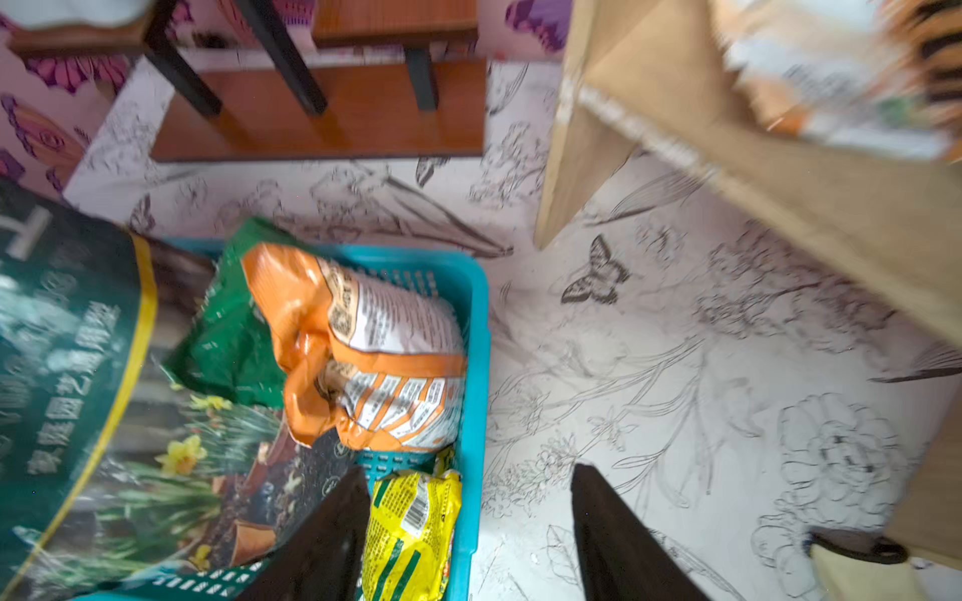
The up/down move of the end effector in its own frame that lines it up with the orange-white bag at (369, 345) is 0.023 m down.
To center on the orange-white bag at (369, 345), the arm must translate left.
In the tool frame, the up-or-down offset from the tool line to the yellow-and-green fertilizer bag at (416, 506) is 0.141 m down.
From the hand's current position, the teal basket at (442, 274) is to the left.
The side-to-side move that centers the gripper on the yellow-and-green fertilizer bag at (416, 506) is 0.041 m to the left.
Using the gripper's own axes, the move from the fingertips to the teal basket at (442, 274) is 0.028 m to the left, 0.028 m down and 0.208 m forward.
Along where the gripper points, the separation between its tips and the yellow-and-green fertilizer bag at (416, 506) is 0.087 m.
